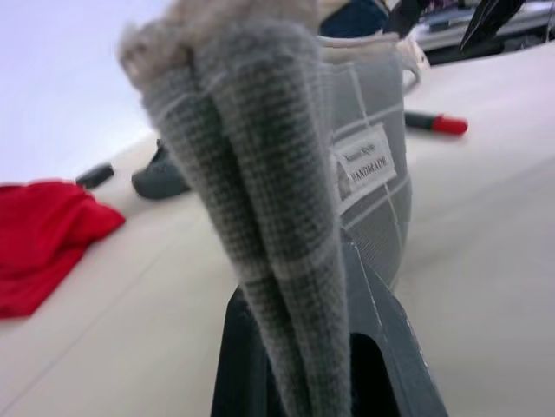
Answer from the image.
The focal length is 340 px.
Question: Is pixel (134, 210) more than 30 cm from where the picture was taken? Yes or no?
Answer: yes

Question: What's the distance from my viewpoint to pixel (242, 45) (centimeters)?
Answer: Along the camera's viewing axis, pixel (242, 45) is 4.5 cm out.

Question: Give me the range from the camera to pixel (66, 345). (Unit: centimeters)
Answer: The distance between the camera and pixel (66, 345) comes out to 25.4 cm.

